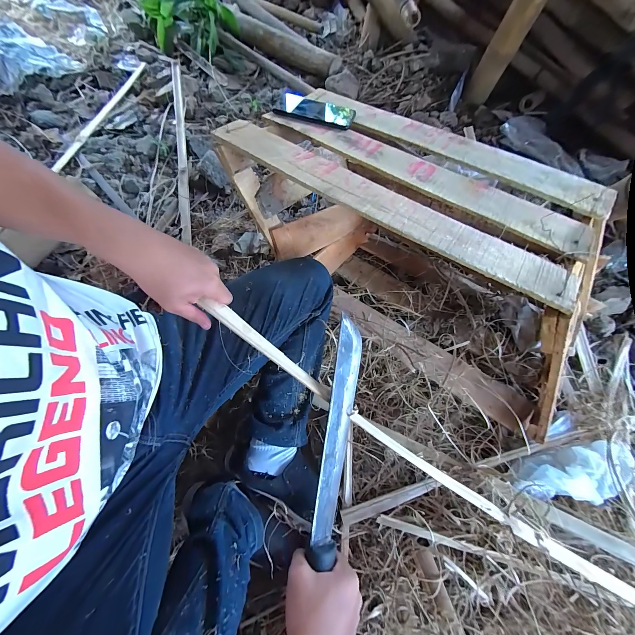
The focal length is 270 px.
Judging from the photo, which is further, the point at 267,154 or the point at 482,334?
the point at 482,334

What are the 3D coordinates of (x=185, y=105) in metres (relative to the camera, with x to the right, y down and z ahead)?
(-0.457, -0.737, 0.937)

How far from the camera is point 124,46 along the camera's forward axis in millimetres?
1109

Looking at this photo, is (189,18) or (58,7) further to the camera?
(58,7)

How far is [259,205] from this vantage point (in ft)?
1.782

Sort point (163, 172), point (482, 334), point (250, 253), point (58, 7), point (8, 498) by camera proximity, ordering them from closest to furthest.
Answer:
1. point (8, 498)
2. point (482, 334)
3. point (250, 253)
4. point (163, 172)
5. point (58, 7)

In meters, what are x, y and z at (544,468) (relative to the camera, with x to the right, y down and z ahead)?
(0.408, 0.272, 0.484)

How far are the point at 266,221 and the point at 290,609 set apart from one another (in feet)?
1.905

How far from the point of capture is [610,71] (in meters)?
0.777

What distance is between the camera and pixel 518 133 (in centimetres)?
88.4

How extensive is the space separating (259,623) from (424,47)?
1.805 meters

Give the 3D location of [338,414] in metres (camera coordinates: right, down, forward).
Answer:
(0.027, 0.126, 0.351)

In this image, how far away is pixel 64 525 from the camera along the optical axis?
21.8cm

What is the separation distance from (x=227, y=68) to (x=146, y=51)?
35.7 centimetres

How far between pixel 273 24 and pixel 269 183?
39.51 inches

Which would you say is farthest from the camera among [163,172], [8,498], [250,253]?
[163,172]

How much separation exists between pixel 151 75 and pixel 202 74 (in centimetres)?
21.0

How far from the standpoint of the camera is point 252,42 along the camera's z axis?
1045mm

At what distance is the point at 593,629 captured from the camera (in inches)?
16.61

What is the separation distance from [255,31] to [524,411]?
1.538 meters

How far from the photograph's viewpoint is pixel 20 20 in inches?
45.05

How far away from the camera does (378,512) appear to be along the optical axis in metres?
0.497

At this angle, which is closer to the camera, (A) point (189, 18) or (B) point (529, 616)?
(B) point (529, 616)
